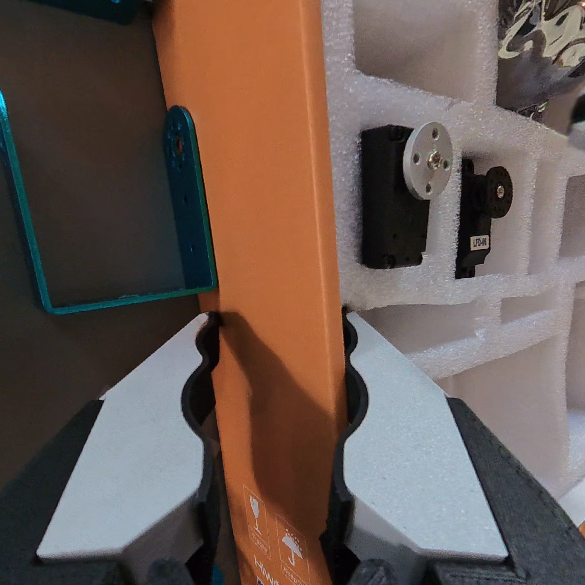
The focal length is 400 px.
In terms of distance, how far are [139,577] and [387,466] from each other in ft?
0.154

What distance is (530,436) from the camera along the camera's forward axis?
0.236 meters

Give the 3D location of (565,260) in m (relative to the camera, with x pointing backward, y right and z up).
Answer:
(-0.231, 0.149, 0.014)

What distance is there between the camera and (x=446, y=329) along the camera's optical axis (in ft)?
0.592

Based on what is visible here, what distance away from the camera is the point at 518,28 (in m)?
0.172

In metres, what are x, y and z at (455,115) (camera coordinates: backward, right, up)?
(-0.153, 0.056, 0.058)

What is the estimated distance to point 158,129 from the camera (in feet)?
0.534

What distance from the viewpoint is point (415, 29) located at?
152 millimetres

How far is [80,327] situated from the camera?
0.142 metres

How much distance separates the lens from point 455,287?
16.6 cm

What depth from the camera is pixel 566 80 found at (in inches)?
8.20

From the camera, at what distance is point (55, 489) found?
0.218 ft

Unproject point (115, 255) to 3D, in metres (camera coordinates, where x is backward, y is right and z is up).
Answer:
(-0.151, -0.066, 0.012)
